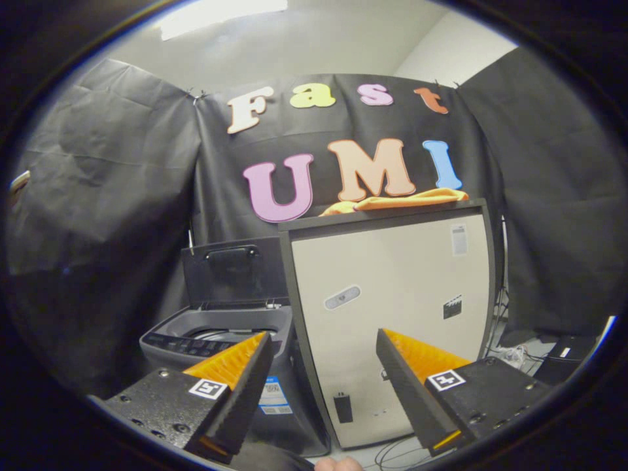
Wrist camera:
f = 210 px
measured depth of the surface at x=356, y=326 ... 286 millimeters
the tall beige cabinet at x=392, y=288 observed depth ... 287 millimeters
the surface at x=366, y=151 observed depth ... 813 millimeters
